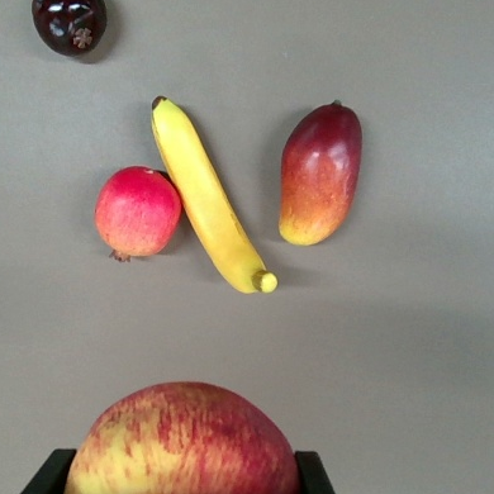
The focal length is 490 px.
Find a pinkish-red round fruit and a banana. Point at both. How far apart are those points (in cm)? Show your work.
Pinkish-red round fruit: pixel (137, 215), depth ≈ 41.3 cm
Banana: pixel (213, 218), depth ≈ 43.9 cm
Gap in the image plane ≈ 6.4 cm
Depth gap = 43.9 − 41.3 = 2.6 cm
Straight-line distance = √(gap in the image plane² + depth gap²) = √(6.4² + 2.6²) = 6.9 cm
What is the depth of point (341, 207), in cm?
42.0
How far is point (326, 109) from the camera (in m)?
0.41
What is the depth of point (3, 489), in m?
0.57
